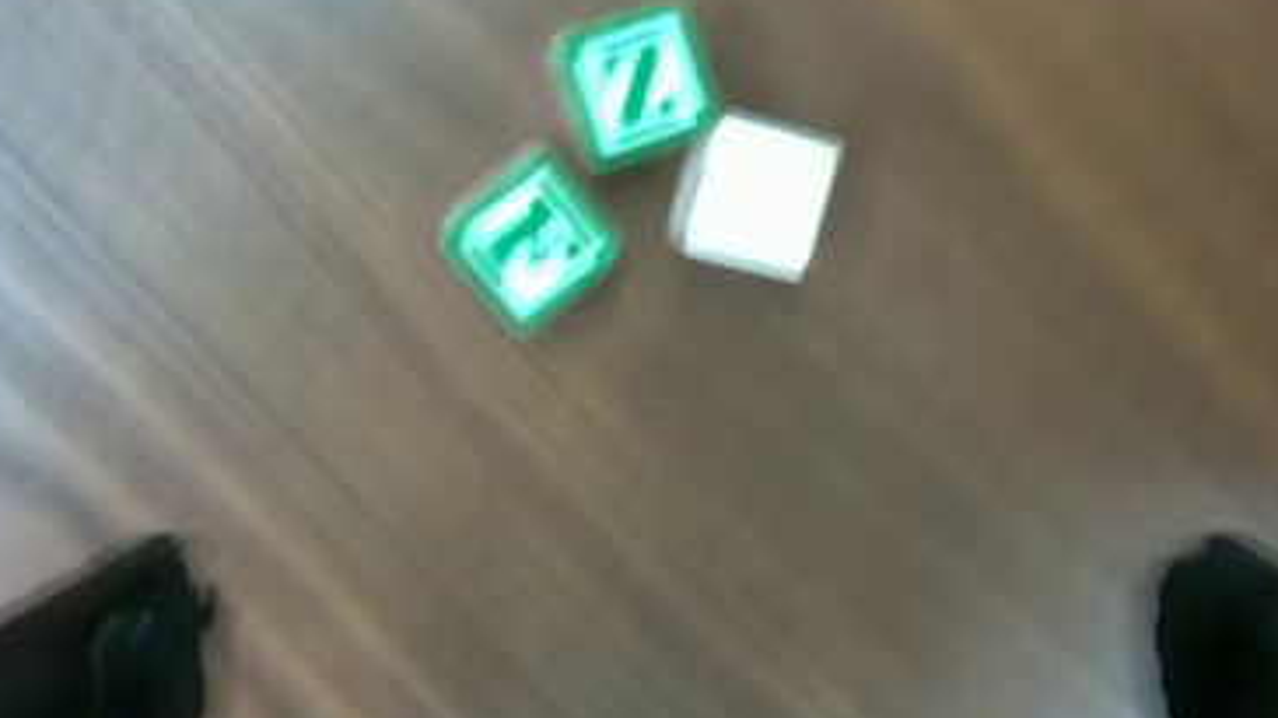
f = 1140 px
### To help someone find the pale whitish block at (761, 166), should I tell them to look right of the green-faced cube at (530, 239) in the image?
Yes.

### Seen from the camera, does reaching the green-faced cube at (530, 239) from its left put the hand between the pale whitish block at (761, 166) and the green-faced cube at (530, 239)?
No.

